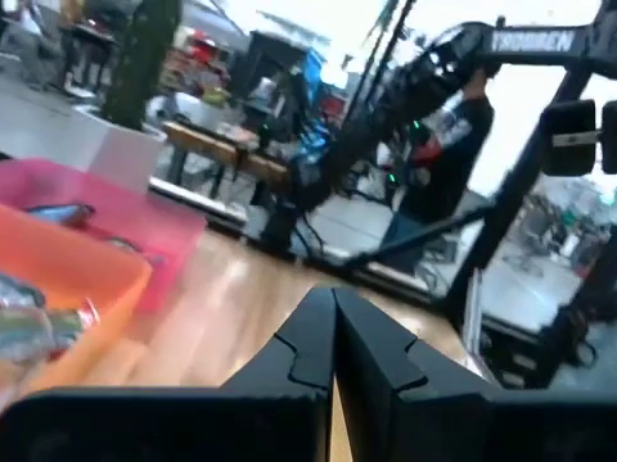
How much distance separates the camera from the surface at (139, 252)?

roughly 21.2 inches

How much distance separates the camera from the surface at (174, 231)?

roughly 24.0 inches

How much distance separates the camera from the surface at (46, 55)?

roughly 160.4 inches

